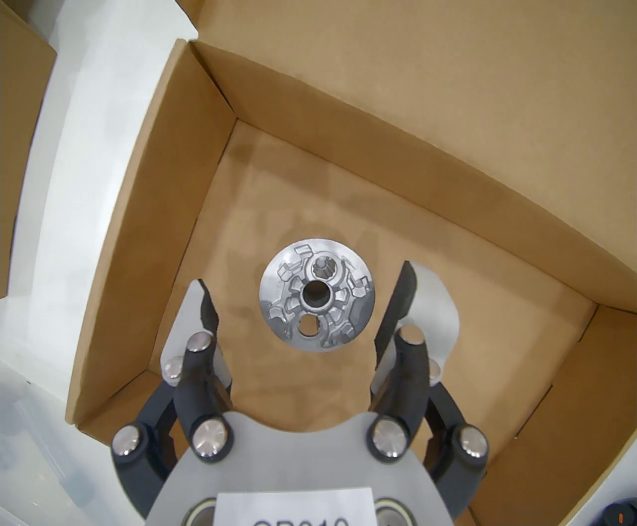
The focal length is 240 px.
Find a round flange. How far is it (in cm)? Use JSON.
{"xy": [321, 280], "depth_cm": 11.1}
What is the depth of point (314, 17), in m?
0.08
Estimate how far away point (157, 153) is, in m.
0.11
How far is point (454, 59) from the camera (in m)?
0.08
